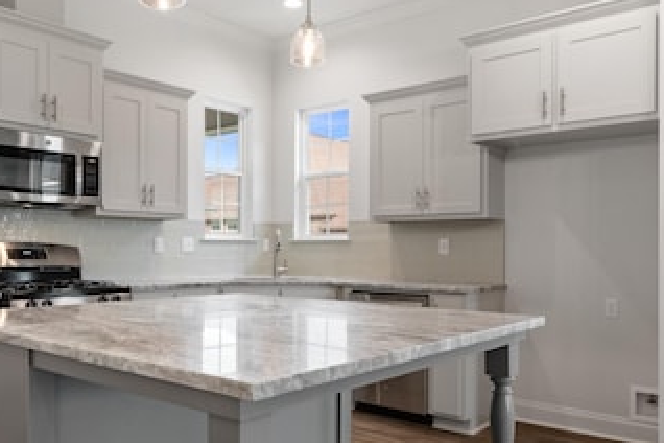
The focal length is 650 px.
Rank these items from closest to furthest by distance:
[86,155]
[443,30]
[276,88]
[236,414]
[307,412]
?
1. [236,414]
2. [307,412]
3. [86,155]
4. [443,30]
5. [276,88]

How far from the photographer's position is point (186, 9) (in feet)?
17.0

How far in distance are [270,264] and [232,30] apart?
206 centimetres

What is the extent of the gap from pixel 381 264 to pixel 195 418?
3233mm

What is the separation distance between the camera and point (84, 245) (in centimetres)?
436

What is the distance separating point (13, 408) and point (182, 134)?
129 inches

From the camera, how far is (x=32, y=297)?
335 centimetres

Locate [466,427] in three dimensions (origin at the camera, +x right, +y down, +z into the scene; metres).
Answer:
(0.85, 1.32, 4.16)

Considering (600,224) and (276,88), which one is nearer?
(600,224)

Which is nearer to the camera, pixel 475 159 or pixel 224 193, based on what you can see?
pixel 475 159

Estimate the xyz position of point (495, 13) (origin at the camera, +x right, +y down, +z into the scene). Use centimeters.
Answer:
(114, -145, 475)

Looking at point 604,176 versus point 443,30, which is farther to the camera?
point 443,30

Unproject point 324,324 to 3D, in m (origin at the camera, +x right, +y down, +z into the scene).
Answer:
(-0.03, 0.33, 2.02)

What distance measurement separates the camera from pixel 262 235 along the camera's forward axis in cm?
586

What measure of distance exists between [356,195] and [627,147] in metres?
2.08

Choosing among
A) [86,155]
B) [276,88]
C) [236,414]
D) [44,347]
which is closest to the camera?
[236,414]

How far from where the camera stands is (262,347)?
157 cm

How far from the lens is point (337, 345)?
162 cm

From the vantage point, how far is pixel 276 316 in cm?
224

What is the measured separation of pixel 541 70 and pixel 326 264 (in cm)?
240

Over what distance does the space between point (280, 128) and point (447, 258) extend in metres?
2.03

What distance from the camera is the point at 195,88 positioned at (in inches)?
209

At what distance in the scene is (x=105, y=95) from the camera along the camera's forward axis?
13.9 feet
